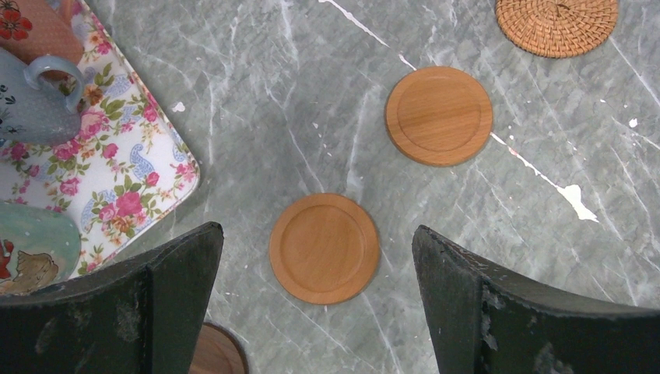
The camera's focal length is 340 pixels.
1. How far is the smooth wooden coaster at column 324, row 248 from the end of the gripper fingers? Round it. Use a full sentence.
Measured at the fingertips, my distance to the smooth wooden coaster at column 324, row 248 is 13 cm.
